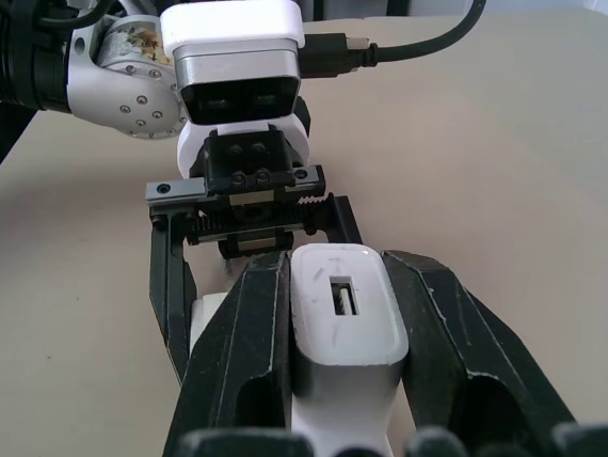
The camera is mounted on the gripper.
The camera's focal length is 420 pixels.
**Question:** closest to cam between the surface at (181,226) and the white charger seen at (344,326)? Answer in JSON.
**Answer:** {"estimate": "white charger seen at (344,326)"}

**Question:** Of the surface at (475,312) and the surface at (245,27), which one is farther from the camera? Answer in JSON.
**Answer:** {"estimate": "surface at (245,27)"}

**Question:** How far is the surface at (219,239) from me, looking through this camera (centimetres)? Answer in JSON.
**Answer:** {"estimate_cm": 19}

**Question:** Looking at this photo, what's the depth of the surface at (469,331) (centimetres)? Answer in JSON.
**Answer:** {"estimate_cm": 7}

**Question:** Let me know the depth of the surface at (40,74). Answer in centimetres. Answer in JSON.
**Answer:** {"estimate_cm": 22}

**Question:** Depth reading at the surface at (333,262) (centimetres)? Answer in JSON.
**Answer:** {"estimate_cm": 9}

